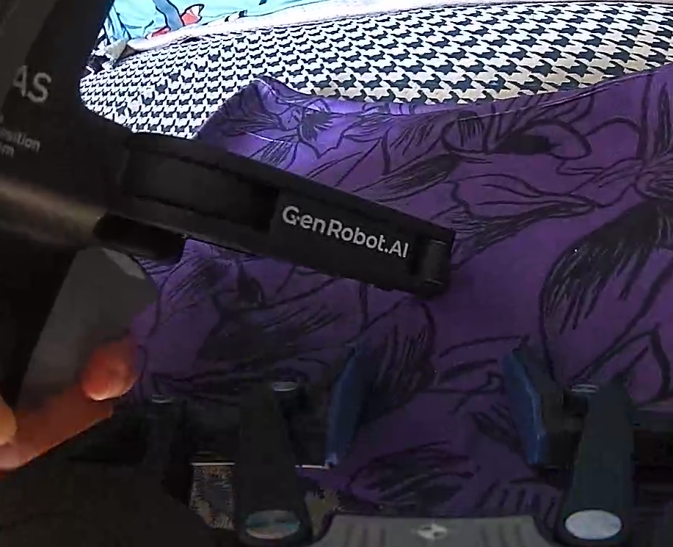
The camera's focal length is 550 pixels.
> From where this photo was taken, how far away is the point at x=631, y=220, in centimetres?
Around 17.2 centimetres.
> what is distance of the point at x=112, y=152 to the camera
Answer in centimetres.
I'd say 10.9 centimetres.
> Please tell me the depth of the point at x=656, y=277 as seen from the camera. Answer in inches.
5.5 inches, roughly.
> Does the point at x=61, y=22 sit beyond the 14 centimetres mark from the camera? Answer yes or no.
no
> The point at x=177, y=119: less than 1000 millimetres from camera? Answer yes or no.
yes
